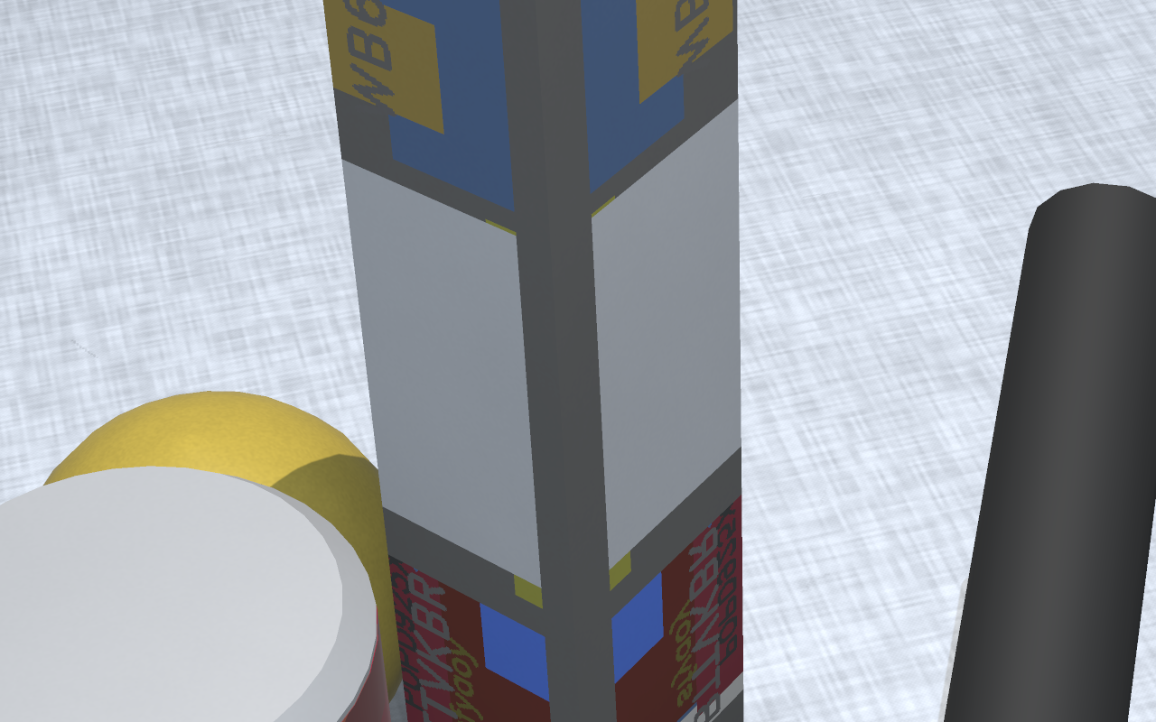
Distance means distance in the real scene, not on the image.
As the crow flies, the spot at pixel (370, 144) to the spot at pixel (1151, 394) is 11.6 cm.
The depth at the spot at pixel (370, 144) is 41.2 cm.
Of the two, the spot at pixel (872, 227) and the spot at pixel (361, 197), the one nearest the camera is the spot at pixel (361, 197).
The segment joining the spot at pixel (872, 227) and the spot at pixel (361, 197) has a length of 22.9 cm.
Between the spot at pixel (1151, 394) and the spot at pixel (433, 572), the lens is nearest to the spot at pixel (1151, 394).
